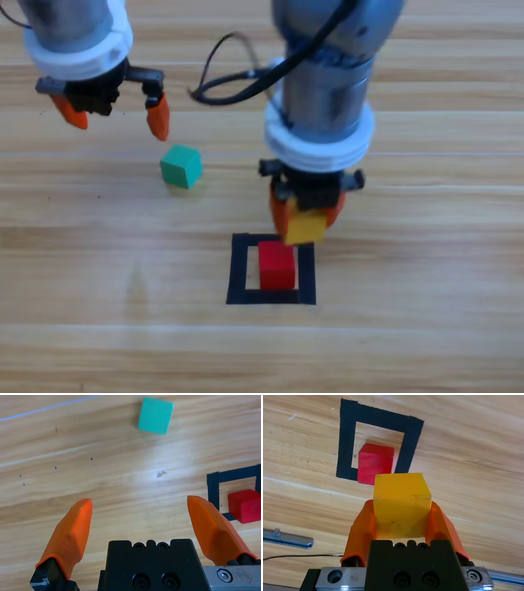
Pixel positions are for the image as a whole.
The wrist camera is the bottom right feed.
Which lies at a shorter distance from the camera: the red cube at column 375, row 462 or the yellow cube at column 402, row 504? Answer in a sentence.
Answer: Between the red cube at column 375, row 462 and the yellow cube at column 402, row 504, the one more in the foreground is the yellow cube.
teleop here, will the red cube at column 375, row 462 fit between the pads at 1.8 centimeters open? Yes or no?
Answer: no
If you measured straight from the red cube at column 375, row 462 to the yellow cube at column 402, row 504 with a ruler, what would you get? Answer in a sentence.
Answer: The estimated distance from the yellow cube at column 402, row 504 to the red cube at column 375, row 462 is 0.083 meters.
